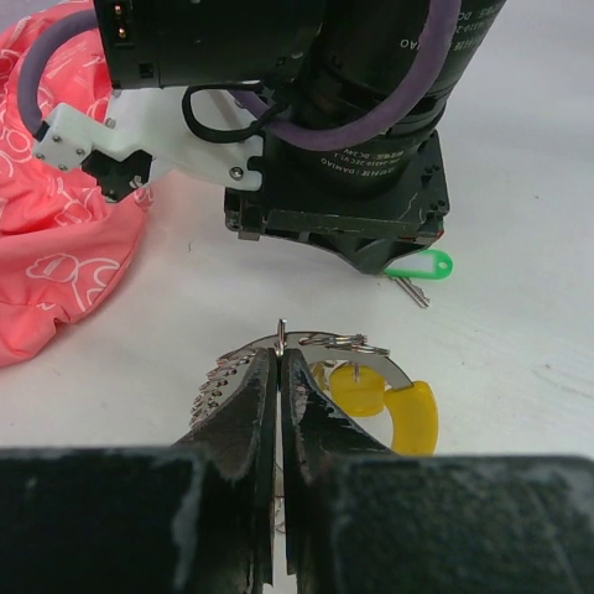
- If the two were slid sideways, each keeping its distance from the camera, until they overlapped in the picture, which of the green key near [420, 264] or the yellow key near [404, 416] would be on top?
- The yellow key
- Which would a tape measure from the camera show a bigger reading for, the green key near [420, 264] or the yellow key near [404, 416]?
- The green key
- Turn this picture through a half turn: is the yellow key near [404, 416] then on the left or right of it?
- Left
